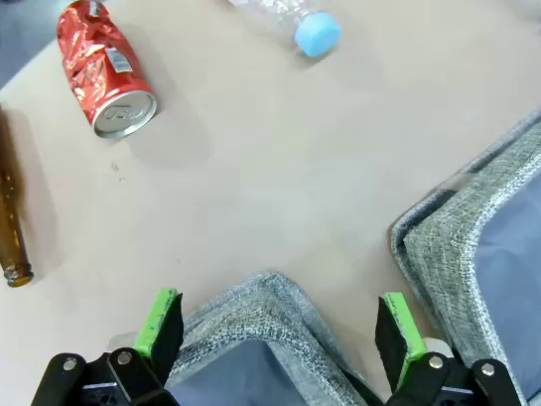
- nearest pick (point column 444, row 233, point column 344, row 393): point column 344, row 393
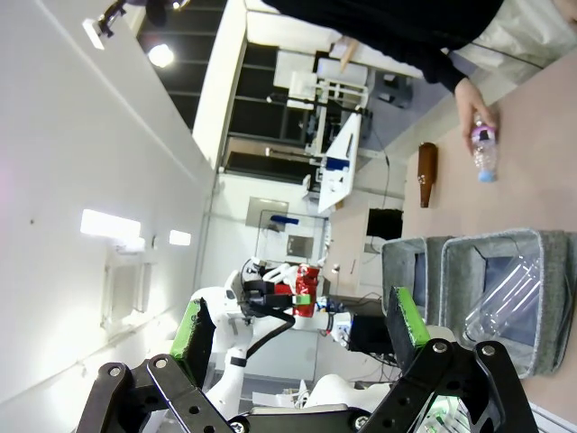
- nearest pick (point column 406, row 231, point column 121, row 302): point column 406, row 231
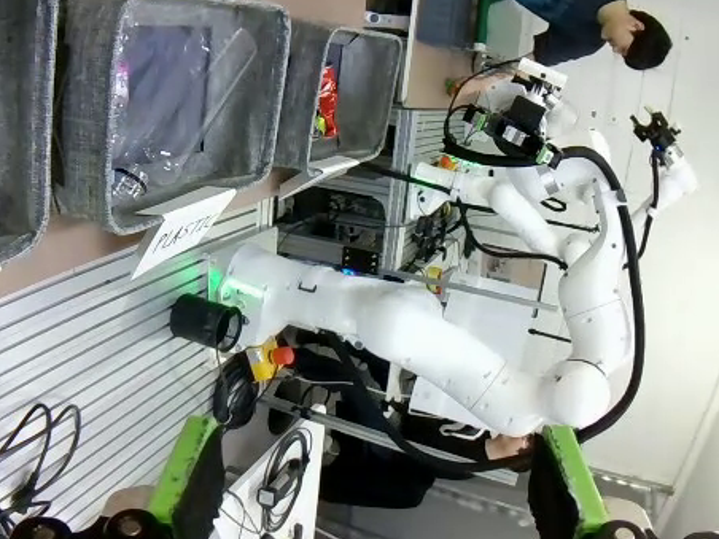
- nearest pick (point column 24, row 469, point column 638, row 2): point column 24, row 469
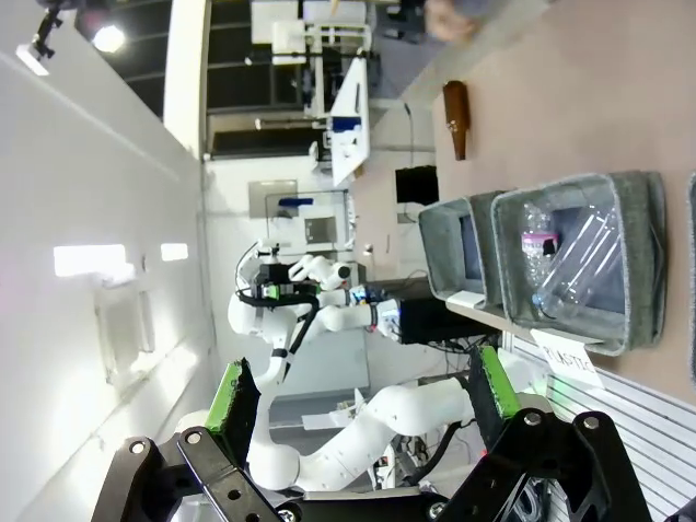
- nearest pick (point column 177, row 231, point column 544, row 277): point column 544, row 277
